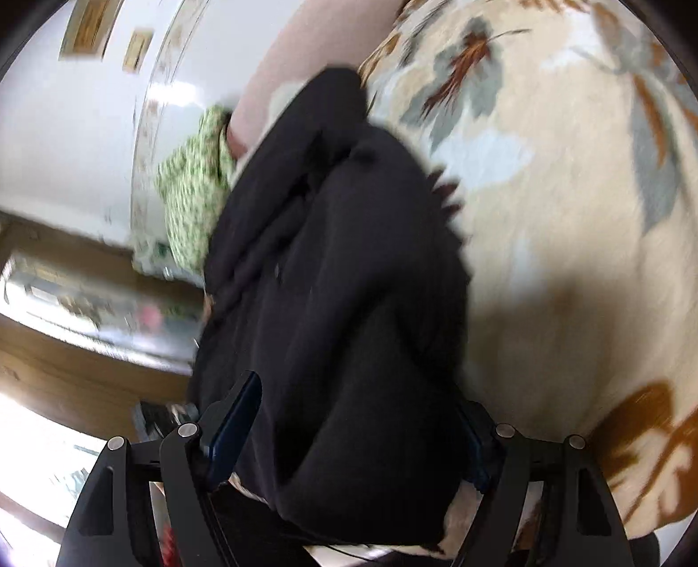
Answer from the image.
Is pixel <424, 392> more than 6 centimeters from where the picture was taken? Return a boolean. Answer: true
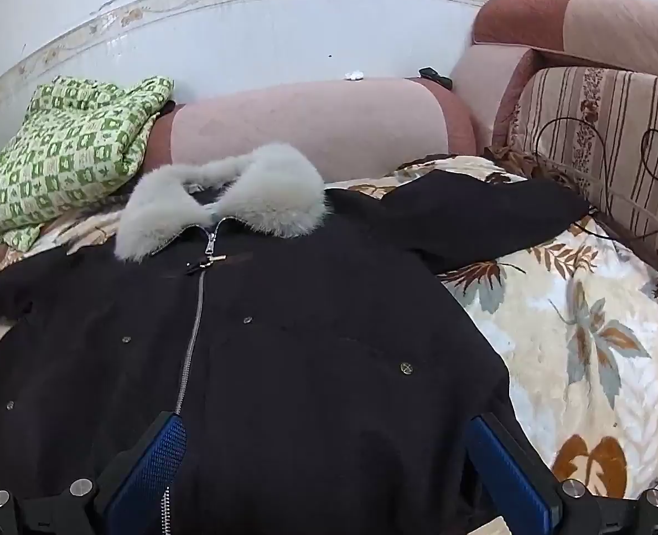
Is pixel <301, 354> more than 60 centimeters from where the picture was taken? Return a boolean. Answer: false
